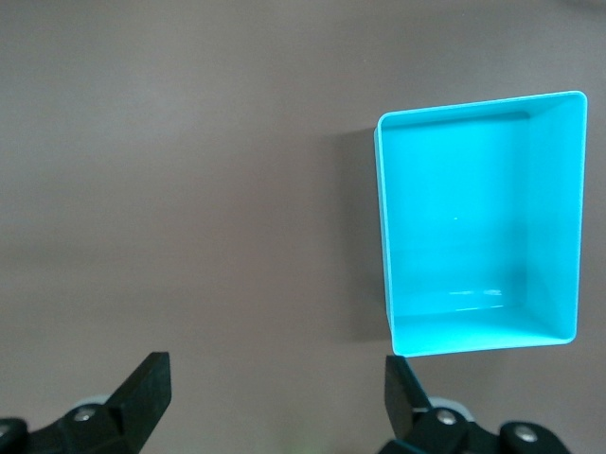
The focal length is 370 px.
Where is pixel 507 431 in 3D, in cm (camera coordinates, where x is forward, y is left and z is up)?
(9.6, -5.3, -5.4)

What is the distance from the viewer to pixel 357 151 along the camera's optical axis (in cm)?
53.8

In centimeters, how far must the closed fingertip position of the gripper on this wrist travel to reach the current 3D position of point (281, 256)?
41.3

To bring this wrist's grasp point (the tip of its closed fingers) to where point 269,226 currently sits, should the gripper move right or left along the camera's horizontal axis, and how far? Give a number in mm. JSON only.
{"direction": "left", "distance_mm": 44}

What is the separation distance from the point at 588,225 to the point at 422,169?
0.268 metres

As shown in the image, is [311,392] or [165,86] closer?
[165,86]

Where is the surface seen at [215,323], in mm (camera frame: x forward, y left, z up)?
(603, 148, -156)

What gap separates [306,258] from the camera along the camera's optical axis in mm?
575

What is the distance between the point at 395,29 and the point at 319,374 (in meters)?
0.542

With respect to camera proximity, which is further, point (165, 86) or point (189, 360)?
point (189, 360)

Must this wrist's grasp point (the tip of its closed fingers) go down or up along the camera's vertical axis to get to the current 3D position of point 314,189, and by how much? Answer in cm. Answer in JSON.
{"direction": "up", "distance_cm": 11.8}

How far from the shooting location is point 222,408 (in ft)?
2.087

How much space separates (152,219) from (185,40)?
26.8cm

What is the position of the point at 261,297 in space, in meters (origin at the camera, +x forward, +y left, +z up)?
(0.590, 0.070, -0.111)

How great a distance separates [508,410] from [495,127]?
471 mm

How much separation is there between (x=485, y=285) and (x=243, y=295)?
384 mm

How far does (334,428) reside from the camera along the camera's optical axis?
2.089ft

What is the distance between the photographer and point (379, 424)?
24.89 inches

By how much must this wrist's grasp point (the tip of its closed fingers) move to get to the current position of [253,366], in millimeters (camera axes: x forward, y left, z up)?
(453, 77, -173)

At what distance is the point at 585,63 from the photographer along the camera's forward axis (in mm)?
503

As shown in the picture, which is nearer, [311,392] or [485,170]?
[485,170]

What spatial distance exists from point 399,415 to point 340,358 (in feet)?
1.661

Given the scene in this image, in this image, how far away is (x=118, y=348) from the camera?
619 millimetres

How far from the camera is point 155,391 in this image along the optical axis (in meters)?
0.136

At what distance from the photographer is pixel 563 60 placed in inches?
19.79
